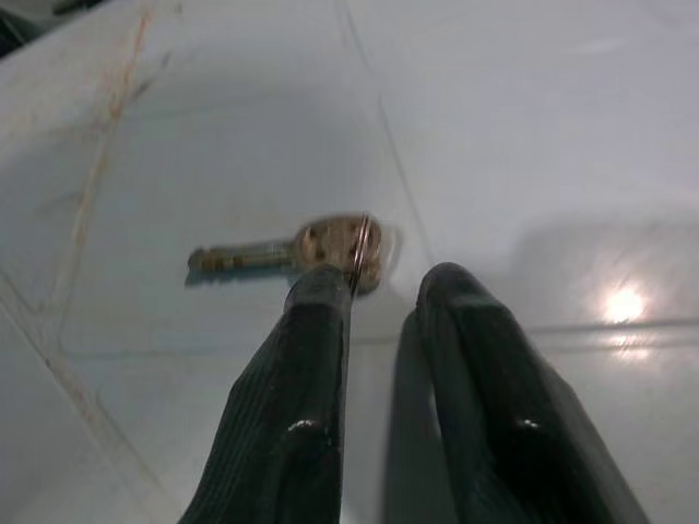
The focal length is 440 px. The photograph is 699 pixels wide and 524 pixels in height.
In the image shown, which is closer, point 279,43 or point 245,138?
point 245,138

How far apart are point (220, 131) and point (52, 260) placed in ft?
0.235

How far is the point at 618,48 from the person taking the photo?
0.501 feet

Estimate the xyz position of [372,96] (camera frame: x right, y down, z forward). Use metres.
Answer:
(0.009, -0.059, 0.162)

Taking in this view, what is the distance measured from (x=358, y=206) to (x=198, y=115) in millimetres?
90

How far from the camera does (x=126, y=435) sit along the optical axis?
10.3cm

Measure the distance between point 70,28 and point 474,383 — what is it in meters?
0.302

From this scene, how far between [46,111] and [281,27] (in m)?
0.114

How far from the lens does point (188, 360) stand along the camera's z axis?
0.111 m

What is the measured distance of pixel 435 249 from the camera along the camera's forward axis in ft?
0.378

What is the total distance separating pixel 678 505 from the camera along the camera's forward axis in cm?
7.5

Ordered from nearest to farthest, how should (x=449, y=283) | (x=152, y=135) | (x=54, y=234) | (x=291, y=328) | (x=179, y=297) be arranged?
1. (x=291, y=328)
2. (x=449, y=283)
3. (x=179, y=297)
4. (x=54, y=234)
5. (x=152, y=135)

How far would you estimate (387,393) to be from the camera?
9.5cm

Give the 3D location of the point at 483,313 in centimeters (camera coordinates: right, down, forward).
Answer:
(2.4, 1.0, 8.0)

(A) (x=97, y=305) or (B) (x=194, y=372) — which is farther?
(A) (x=97, y=305)

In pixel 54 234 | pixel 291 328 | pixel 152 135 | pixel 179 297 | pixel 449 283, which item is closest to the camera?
pixel 291 328

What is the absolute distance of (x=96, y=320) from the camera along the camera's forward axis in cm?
12.5

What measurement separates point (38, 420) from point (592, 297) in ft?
0.447

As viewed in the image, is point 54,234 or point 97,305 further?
point 54,234

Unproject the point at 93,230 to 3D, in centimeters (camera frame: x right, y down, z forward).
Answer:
(-8.5, -0.9, 14.9)

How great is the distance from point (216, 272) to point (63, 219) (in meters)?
0.072

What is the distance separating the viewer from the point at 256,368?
69 mm

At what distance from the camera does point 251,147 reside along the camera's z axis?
15.6 cm
